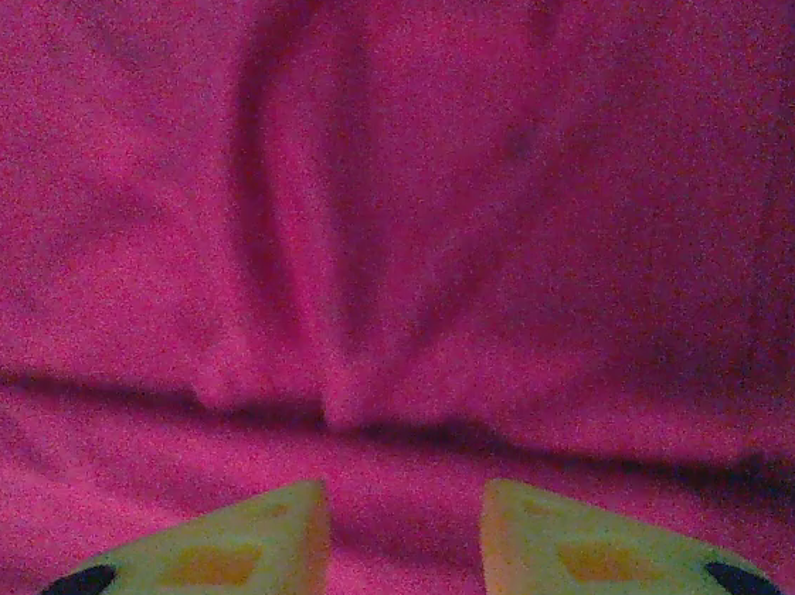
Say how far the tool tip is from the t-shirt at (394, 211). about 8.3 centimeters
